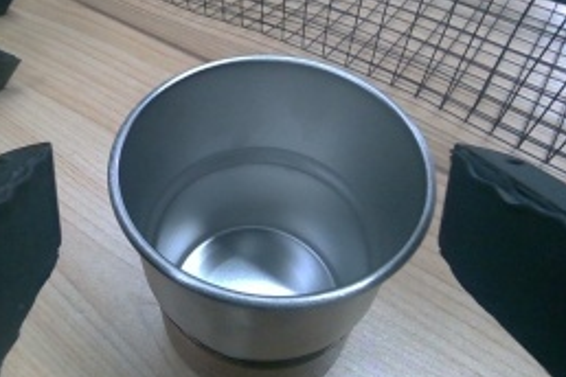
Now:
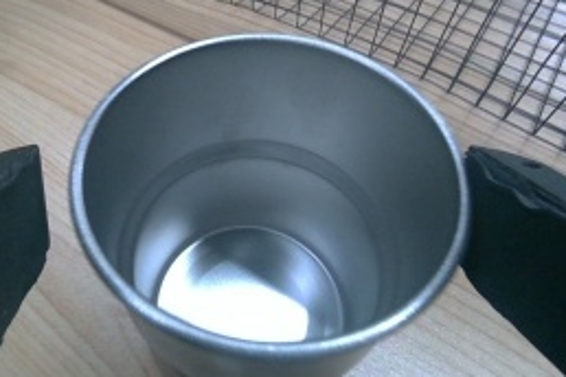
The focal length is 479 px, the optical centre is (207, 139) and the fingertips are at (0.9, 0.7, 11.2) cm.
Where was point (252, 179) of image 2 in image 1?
[258, 183]
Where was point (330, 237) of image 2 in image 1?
[325, 233]
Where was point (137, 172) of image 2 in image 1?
[158, 174]
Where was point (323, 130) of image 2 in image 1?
[320, 139]
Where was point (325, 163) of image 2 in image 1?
[322, 167]
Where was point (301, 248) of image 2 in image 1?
[301, 245]
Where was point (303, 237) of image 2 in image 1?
[302, 235]
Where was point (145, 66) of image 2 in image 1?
[169, 82]
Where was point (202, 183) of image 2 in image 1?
[215, 185]
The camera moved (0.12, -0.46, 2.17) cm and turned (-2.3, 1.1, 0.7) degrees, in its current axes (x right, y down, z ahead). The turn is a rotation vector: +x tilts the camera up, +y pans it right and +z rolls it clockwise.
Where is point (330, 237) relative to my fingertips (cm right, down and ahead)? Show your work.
In image 1: (325, 233)
Lens distortion: small
With the camera's turn undone = (325, 233) rotated by (2.3, -1.1, -0.7) degrees = (316, 211)
Disparity in y = 211 − 237 = -26 px
Pixels from centre = 211 − 139 = 72 px
Depth = (focal length × move down − pixels from centre × move ahead) ÷ disparity = (479 × (-0.46) − 72 × 2.17) ÷ (-26) = (-220.34 − 156.24) ÷ (-26) = -376.58 ÷ (-26) = 14.5 cm
Right of the camera = (x − centre x) × depth ÷ focal length = (330 − 207) × 14.5 ÷ 479 = 3.7 cm
Down from the camera = (y − centre y) × depth ÷ focal length = (237 − 139) × 14.5 ÷ 479 = 3.0 cm
Offset = (right, down, depth) − fingertips = (3.7, 3.0, 14.5) − (0.9, 0.7, 11.2) = (2.8, 2.3, 3.3) cm
Between the fingers? no
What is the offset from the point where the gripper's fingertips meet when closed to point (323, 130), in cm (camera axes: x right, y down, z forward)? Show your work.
In image 1: (320, 139)
Lens distortion: small
With the camera's turn undone = (320, 139) rotated by (2.3, -1.1, -0.7) degrees = (310, 118)
Disparity in x = 310 − 323 = -13 px
Pixels from centre = 310 − 207 = 103 px
Depth = (focal length × move right − pixels from centre × move ahead) ÷ disparity = (479 × 0.12 − 103 × 2.17) ÷ (-13) = (57.48 − 223.51) ÷ (-13) = -166.03 ÷ (-13) = 12.8 cm
Right of the camera = (x − centre x) × depth ÷ focal length = (323 − 207) × 12.8 ÷ 479 = 3.1 cm
Down from the camera = (y − centre y) × depth ÷ focal length = (130 − 139) × 12.8 ÷ 479 = -0.2 cm
Offset = (right, down, depth) − fingertips = (3.1, -0.2, 12.8) − (0.9, 0.7, 11.2) = (2.2, -0.9, 1.6) cm
Between the fingers? no
